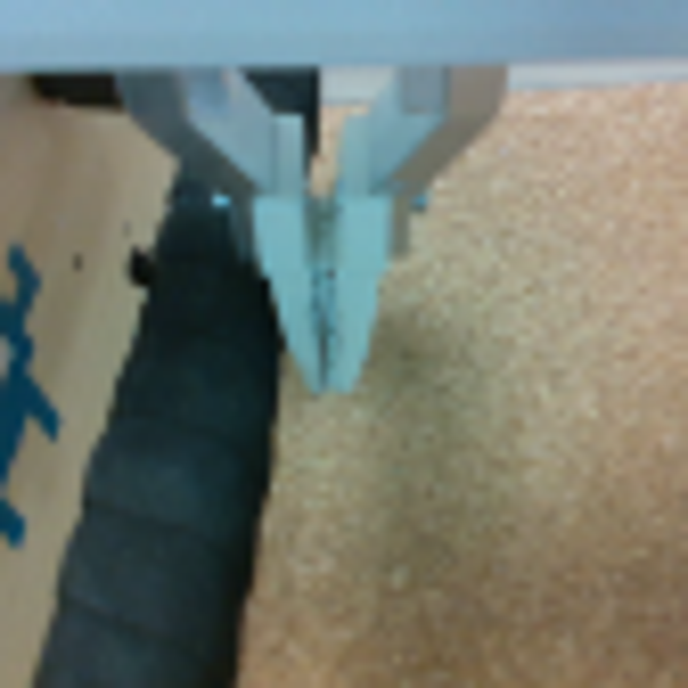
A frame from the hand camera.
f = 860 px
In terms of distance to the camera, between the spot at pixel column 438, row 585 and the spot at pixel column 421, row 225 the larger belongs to the spot at pixel column 421, row 225.
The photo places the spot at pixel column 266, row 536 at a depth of 30.6 cm.
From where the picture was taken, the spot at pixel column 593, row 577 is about 28.5 cm away.
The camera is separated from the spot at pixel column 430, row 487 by 31.1 cm.
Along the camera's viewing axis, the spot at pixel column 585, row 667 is 26.9 cm out.
